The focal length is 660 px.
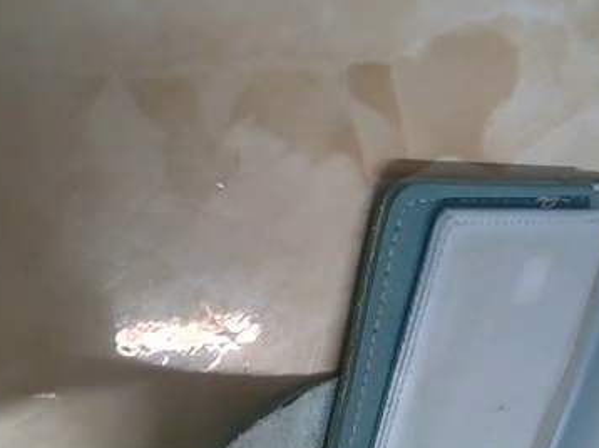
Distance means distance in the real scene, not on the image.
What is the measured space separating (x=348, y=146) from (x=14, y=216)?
0.185 feet

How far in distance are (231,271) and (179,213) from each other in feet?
0.050

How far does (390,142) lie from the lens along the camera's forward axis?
0.121 meters

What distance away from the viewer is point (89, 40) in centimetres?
8.7

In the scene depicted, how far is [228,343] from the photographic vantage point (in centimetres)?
11.6

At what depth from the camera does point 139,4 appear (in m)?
0.089

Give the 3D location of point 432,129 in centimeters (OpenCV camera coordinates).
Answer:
(2.4, -1.7, 12.5)

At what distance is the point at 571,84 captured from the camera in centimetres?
14.2

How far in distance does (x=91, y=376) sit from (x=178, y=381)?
0.016 metres

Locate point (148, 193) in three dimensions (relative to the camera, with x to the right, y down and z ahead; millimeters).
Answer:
(-23, -5, 98)

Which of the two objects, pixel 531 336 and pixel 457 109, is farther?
pixel 531 336

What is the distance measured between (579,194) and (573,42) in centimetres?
3.2

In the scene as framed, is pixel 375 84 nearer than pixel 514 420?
Yes

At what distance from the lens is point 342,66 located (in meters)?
0.110

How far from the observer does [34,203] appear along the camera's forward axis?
0.293 ft

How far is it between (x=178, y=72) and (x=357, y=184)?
0.040 metres

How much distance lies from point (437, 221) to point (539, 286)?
35 mm

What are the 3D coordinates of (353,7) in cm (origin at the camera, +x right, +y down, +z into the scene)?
(0.8, -3.4, 10.8)

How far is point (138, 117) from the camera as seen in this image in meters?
0.094

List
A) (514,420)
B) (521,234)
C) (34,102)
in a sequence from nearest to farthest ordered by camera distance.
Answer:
(34,102), (521,234), (514,420)

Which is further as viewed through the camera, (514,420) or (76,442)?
(514,420)

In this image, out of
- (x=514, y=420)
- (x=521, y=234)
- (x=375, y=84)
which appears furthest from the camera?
(x=514, y=420)

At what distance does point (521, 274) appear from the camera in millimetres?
140
